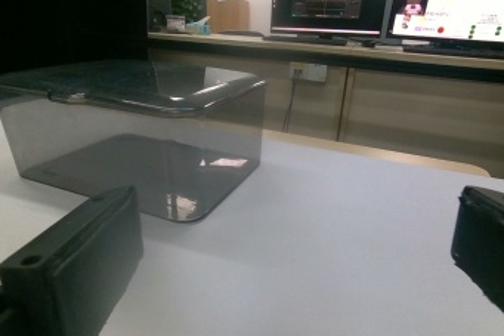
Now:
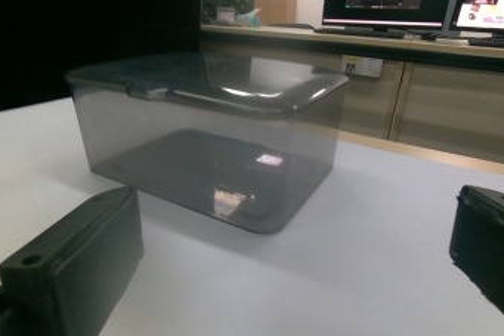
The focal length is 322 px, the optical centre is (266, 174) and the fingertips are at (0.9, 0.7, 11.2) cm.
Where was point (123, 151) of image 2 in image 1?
[51, 155]
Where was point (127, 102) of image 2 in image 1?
[51, 107]
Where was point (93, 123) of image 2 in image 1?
[19, 129]
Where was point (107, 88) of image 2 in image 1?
[29, 93]
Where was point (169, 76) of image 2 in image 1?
[91, 81]
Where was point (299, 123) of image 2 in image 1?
[210, 121]
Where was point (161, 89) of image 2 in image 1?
[81, 93]
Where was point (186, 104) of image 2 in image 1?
[105, 106]
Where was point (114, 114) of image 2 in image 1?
[39, 119]
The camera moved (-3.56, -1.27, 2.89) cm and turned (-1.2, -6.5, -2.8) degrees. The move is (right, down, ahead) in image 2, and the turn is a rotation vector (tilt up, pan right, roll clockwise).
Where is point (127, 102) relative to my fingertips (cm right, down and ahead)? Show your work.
In image 1: (51, 107)
Lens distortion: small, but the parallax is too slight for a reliable depth
Depth ≈ 26.2 cm
Right of the camera = (x − centre x) × depth ÷ focal length = (127 − 266) × 26.2 ÷ 322 = -11.3 cm
Down from the camera = (y − centre y) × depth ÷ focal length = (102 − 174) × 26.2 ÷ 322 = -5.9 cm
From the fingertips = (right, down, depth) − fingertips = (-11.3, -5.9, 26.2) − (0.9, 0.7, 11.2) = (-12.2, -6.6, 15.0) cm
Would the fingertips close on that exact spot? no
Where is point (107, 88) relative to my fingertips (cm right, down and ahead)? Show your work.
In image 1: (29, 93)
Lens distortion: small
Corrected for the turn = (29, 93) rotated by (1.2, 6.5, 2.8) degrees = (84, 82)
Disparity in x = 84 − 107 = -23 px
Pixels from centre = 84 − 266 = -182 px
Depth = (focal length × move right − pixels from centre × move ahead) ÷ disparity = (322 × (-3.56) − (-182) × 2.89) ÷ (-23) = (-1146.32 − (-525.98)) ÷ (-23) = -620.34 ÷ (-23) = 27.0 cm
Right of the camera = (x − centre x) × depth ÷ focal length = (107 − 266) × 27.0 ÷ 322 = -13.3 cm
Down from the camera = (y − centre y) × depth ÷ focal length = (88 − 174) × 27.0 ÷ 322 = -7.2 cm
From the fingertips = (right, down, depth) − fingertips = (-13.3, -7.2, 27.0) − (0.9, 0.7, 11.2) = (-14.2, -7.9, 15.8) cm
Would the fingertips close on that exact spot? no
